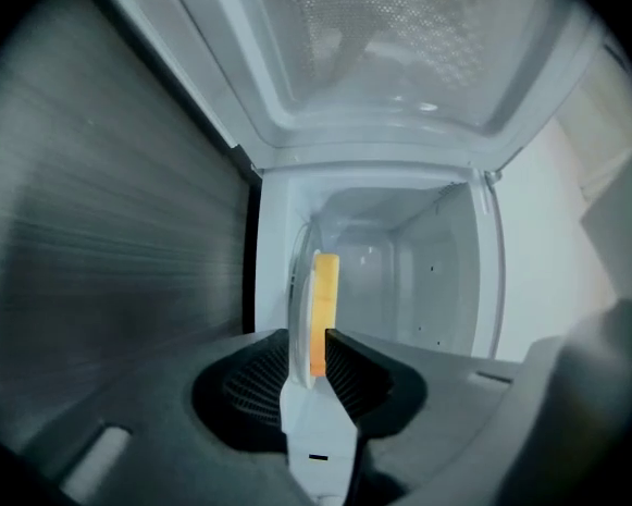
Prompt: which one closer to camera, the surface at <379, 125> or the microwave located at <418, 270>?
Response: The surface at <379, 125>

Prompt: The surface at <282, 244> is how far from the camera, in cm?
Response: Roughly 14.7 cm

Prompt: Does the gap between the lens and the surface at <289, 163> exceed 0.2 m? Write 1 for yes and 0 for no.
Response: 0

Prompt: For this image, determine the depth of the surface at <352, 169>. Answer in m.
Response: Roughly 0.139 m

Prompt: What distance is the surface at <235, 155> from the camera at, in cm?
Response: Roughly 12.3 cm

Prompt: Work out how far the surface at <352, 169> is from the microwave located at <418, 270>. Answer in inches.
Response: Roughly 9.6 in

